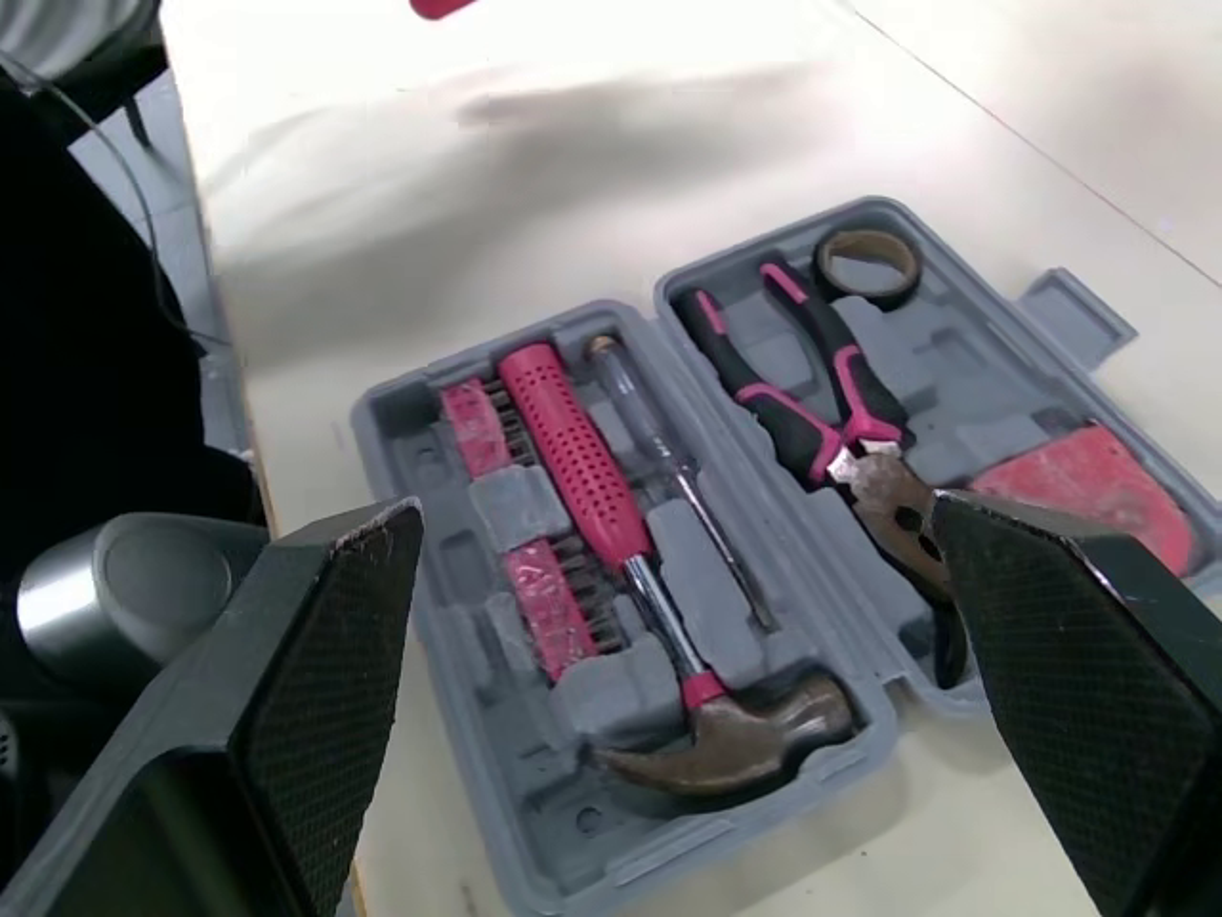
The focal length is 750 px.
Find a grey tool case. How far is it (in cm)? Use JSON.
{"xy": [986, 371], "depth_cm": 27.9}
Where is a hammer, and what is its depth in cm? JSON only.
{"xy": [745, 746], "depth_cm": 21.0}
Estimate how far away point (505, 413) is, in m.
0.290
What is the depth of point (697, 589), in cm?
24.1
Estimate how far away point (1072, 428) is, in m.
0.259
